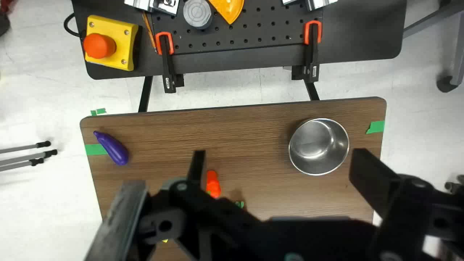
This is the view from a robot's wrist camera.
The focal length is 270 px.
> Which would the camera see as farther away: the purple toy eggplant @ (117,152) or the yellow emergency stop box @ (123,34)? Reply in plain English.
I'd go with the purple toy eggplant.
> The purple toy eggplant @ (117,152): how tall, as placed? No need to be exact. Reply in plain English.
It stands 1 inch high.
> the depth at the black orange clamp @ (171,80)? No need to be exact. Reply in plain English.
It's 19 inches away.
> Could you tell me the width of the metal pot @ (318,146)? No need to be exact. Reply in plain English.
Probably around 5 inches.
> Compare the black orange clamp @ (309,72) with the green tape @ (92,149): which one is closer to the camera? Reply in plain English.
Looks like the black orange clamp.
